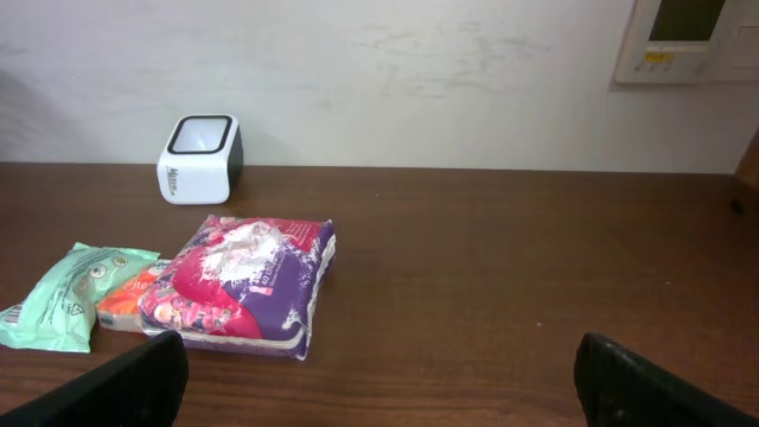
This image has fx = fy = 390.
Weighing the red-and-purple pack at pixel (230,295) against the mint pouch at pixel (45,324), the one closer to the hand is the red-and-purple pack.
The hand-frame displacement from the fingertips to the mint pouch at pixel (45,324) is 24.3 cm left, 12.0 cm down and 14.6 cm forward.
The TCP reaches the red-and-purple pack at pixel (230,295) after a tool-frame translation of 10.5 cm left, 9.7 cm down and 15.2 cm forward.
